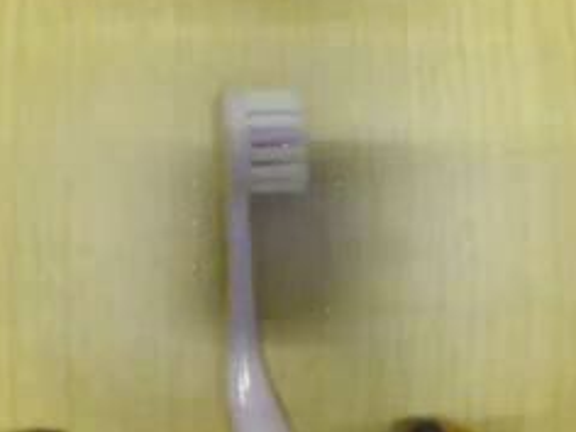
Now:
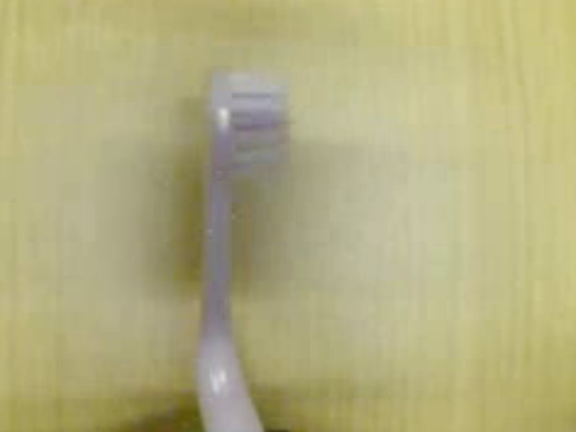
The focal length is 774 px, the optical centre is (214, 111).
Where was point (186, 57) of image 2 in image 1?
[211, 47]
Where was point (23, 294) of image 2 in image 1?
[30, 314]
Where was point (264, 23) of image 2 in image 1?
[299, 3]
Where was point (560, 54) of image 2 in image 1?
out of view
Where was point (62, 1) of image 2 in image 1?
out of view
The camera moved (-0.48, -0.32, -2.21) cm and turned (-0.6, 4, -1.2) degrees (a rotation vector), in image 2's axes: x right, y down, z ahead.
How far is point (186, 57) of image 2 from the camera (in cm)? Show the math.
In image 1: (211, 47)
Lens distortion: too large to triangulate
Estimated depth ≈ 17.7 cm
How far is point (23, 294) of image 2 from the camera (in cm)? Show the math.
In image 1: (30, 314)
Lens distortion: too large to triangulate
Estimated depth ≈ 16.5 cm
